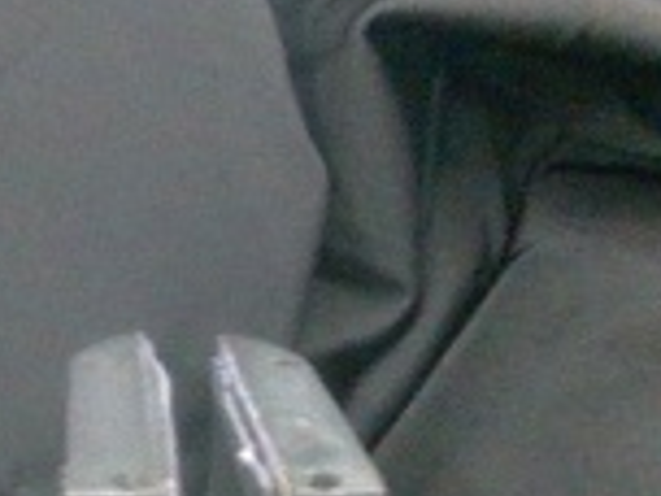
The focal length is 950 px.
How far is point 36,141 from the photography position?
0.13m

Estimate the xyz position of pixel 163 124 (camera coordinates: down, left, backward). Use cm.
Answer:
(-1.7, 2.3, -13.2)

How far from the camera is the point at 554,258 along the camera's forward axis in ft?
0.48

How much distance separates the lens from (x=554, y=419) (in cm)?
13.2

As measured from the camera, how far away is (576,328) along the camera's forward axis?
0.464ft

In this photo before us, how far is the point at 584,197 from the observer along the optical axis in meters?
0.15

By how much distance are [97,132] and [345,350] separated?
1.76 inches

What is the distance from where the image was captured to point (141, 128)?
0.13 m

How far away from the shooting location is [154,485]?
71 mm

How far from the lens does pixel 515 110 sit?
6.14 inches

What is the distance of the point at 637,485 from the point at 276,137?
0.212 ft

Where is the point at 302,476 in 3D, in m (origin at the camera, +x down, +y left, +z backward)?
(0.018, 0.002, -0.074)

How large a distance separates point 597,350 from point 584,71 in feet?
0.13

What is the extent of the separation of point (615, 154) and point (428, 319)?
4.4 cm

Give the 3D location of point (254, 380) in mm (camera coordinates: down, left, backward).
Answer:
(13, 7, -91)

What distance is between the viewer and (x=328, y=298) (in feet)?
0.42
